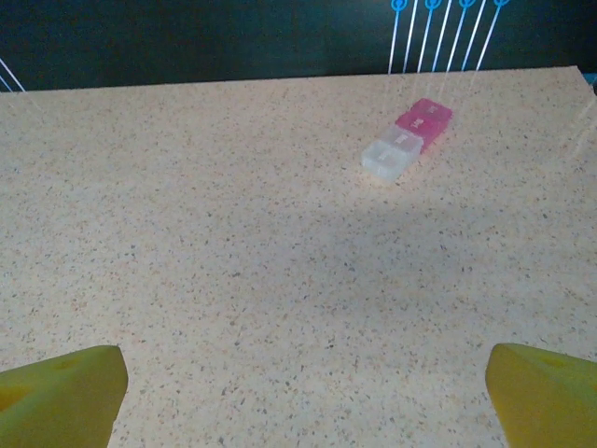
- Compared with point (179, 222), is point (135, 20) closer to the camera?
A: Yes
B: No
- B
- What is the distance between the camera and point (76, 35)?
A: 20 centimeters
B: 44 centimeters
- B
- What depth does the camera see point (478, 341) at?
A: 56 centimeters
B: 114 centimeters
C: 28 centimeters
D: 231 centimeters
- C
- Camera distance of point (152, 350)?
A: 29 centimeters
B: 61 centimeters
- A
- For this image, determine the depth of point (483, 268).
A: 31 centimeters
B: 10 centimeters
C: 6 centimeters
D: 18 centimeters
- A
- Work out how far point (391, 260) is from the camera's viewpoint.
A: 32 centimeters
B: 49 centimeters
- A
